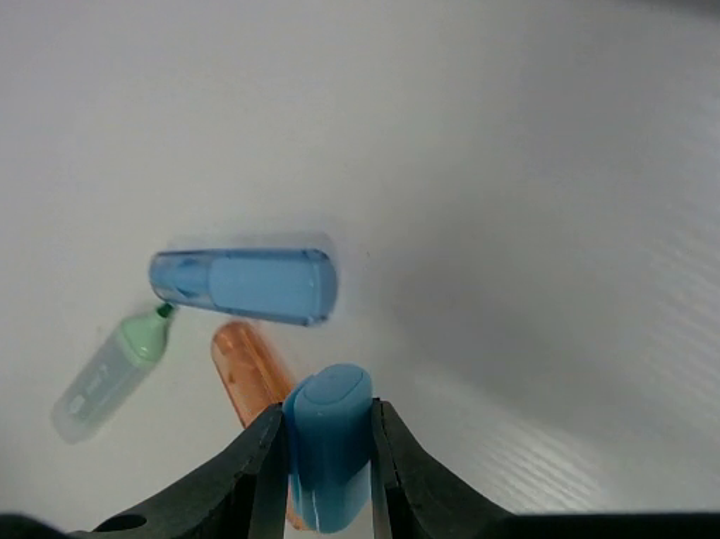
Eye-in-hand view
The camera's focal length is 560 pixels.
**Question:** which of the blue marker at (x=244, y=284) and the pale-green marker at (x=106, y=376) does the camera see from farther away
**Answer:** I'd go with the pale-green marker.

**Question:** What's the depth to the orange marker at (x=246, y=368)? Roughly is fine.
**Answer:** It's 215 millimetres away.

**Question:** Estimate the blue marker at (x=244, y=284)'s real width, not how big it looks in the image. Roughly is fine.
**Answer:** Around 25 millimetres across.

